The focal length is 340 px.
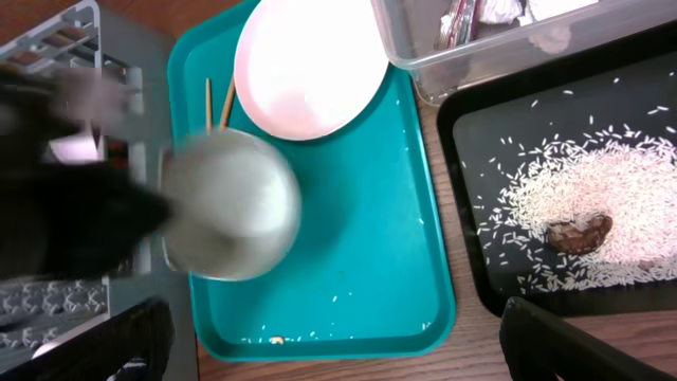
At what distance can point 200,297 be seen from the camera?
414 mm

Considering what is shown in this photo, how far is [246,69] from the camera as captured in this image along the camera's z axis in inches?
15.60

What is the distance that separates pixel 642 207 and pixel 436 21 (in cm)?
23.2

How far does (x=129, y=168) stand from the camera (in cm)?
39.1

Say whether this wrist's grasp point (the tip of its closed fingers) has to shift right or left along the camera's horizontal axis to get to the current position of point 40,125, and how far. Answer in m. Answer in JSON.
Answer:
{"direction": "left", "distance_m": 0.168}

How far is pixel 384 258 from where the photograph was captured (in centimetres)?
33.5

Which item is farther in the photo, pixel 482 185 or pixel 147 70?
pixel 147 70

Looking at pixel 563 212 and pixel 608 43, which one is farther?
pixel 563 212

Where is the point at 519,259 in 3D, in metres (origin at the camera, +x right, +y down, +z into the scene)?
(0.156, 0.060, 0.289)

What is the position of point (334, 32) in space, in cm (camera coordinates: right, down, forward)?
(-0.1, -16.8, 36.8)

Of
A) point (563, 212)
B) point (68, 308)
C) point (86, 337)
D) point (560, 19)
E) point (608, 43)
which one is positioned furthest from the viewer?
point (68, 308)

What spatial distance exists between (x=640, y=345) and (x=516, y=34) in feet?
0.810

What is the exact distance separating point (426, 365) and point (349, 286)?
0.101 metres

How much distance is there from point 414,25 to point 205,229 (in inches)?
10.80

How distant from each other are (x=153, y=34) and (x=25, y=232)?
1.203ft

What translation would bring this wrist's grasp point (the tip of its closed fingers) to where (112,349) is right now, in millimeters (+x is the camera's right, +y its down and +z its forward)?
(-46, -2, -24)

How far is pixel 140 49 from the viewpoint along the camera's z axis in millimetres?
423

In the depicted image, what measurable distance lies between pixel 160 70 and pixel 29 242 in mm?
339

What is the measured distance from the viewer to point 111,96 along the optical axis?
23.3cm

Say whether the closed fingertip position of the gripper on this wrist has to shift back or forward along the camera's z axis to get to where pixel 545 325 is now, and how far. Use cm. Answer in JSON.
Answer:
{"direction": "back", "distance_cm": 1.9}

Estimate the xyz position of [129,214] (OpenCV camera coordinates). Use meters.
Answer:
(-0.117, 0.014, 0.194)

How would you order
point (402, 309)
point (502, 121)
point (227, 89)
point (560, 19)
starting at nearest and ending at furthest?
point (560, 19) → point (502, 121) → point (402, 309) → point (227, 89)

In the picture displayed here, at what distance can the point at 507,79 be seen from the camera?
271 millimetres

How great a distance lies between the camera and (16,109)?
0.186 meters

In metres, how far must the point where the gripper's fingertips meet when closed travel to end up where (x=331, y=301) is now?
0.272

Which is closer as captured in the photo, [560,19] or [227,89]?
[560,19]

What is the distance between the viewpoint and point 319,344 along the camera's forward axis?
354mm
